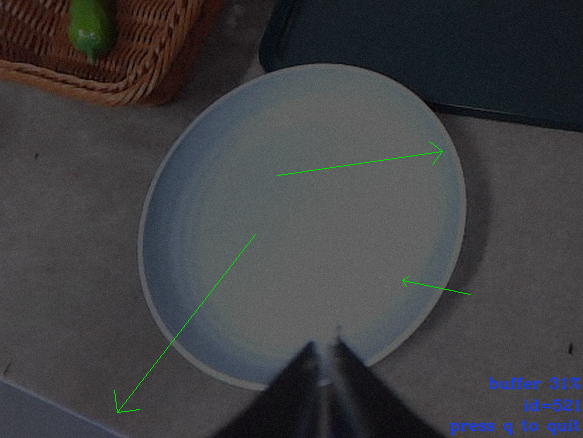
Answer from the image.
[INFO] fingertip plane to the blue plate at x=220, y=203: 0.267 m
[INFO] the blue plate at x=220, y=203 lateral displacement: 0.068 m left
